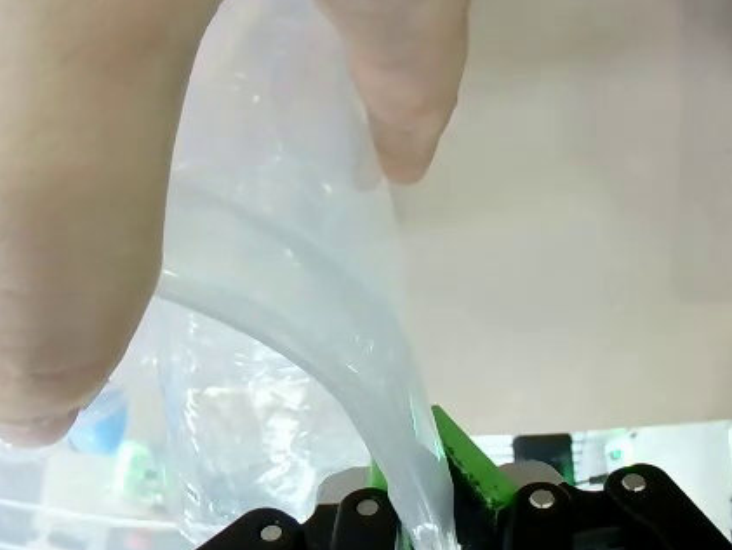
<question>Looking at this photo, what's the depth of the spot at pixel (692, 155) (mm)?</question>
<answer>279 mm.</answer>
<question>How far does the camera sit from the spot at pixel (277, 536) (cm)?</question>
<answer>Around 10.3 cm.</answer>
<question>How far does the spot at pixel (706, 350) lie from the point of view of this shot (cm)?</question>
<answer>About 38.8 cm.</answer>
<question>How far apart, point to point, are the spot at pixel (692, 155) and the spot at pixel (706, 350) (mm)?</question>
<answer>roughly 172 mm</answer>
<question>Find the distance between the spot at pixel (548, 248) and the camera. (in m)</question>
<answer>That's 0.336 m.</answer>
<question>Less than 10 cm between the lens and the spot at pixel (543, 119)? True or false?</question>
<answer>False.</answer>
